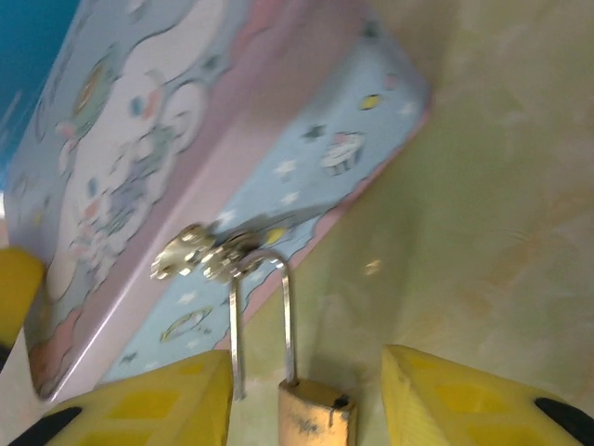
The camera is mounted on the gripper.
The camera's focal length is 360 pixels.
The camera sees point (479,181) at a depth of 12.1 cm.
The photo places point (474,308) at a depth of 11.6 cm.
Depth-wise, point (258,335) exceeds point (331,359) by 2.5 cm.
